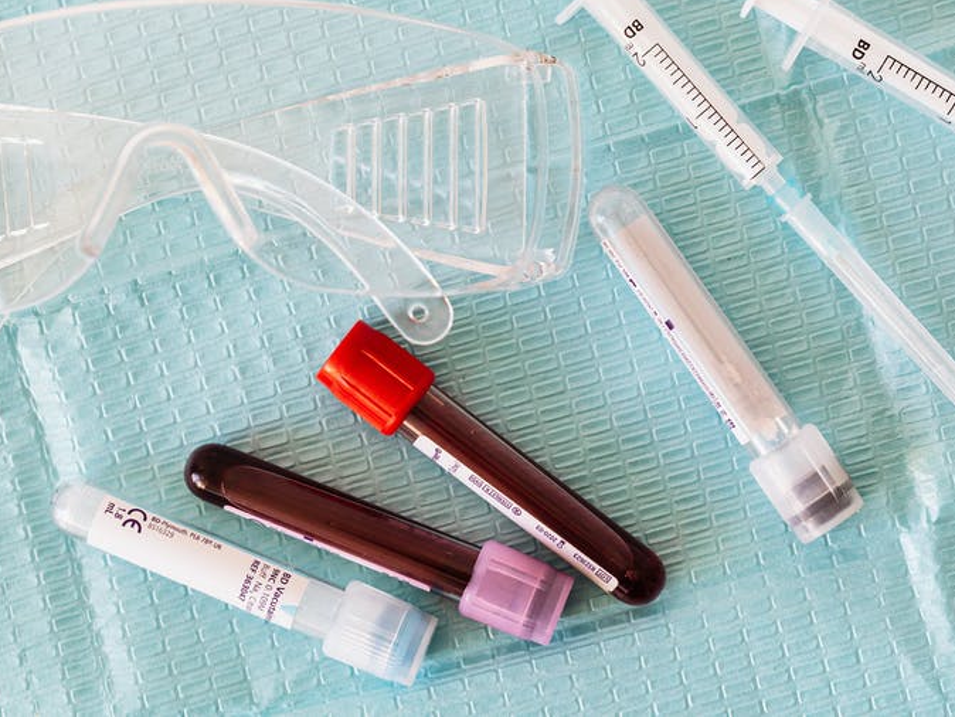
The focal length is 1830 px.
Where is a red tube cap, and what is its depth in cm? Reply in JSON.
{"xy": [376, 377], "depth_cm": 37.0}
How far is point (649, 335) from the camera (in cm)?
38.4
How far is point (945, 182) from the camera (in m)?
0.383
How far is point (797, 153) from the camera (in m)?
0.384
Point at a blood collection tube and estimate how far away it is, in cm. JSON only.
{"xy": [387, 542], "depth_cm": 37.4}
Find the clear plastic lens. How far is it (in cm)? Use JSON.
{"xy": [206, 122], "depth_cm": 37.3}
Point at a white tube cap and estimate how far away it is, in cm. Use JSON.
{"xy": [379, 634], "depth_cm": 37.1}
